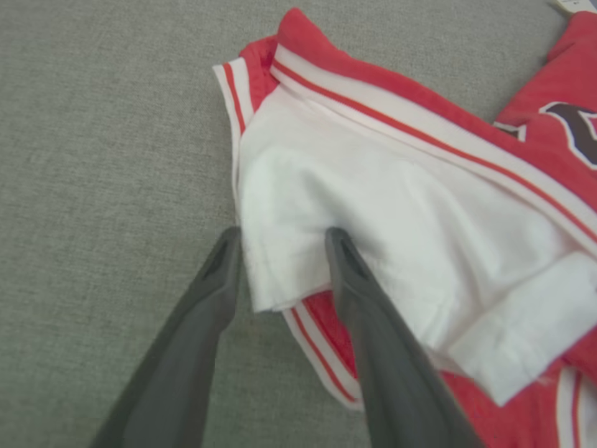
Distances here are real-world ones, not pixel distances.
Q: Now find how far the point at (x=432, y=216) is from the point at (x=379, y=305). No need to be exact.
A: 2 inches
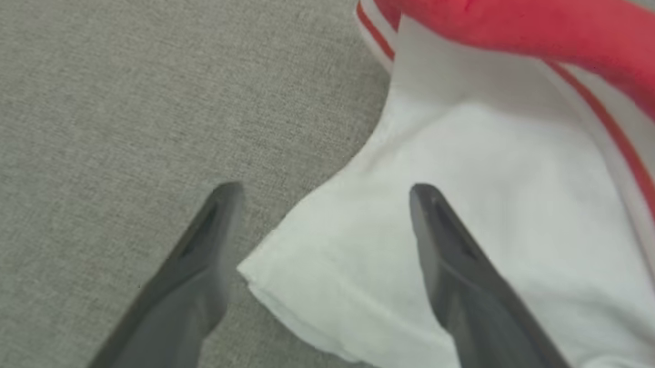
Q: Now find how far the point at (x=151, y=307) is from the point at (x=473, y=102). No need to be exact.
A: 4 inches
